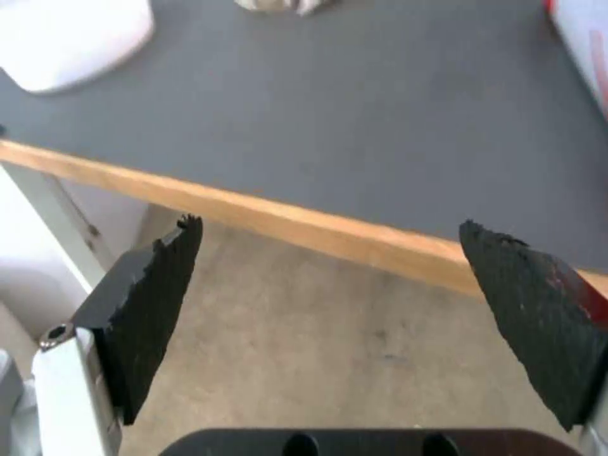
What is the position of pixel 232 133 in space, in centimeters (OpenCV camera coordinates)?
(-6.7, -6.3, 27.9)

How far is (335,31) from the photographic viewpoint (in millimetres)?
350

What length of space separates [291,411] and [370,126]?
0.727 m

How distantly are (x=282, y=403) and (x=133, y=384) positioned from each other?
83.1cm

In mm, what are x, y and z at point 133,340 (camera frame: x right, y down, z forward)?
(-46, 23, 81)

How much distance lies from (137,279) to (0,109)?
45.7cm

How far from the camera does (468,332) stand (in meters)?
0.859

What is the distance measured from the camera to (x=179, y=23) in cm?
43.8

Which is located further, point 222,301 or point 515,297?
point 222,301

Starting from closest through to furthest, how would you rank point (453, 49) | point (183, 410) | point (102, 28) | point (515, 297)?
point (515, 297), point (453, 49), point (102, 28), point (183, 410)

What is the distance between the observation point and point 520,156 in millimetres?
208

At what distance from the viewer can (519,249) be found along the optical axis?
94mm

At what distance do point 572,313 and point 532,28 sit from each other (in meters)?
0.307

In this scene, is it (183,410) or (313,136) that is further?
(183,410)

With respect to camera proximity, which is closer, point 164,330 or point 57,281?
point 164,330

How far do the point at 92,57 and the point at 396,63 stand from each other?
36.6cm

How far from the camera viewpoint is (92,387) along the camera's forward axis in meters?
0.065

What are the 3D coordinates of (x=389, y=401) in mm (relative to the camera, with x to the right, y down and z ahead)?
(216, 339, 798)

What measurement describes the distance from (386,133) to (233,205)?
126 mm

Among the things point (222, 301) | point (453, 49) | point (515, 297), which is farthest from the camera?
point (222, 301)

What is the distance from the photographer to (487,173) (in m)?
0.204

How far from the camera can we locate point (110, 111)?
0.337 metres

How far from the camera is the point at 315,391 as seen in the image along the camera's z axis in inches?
33.16
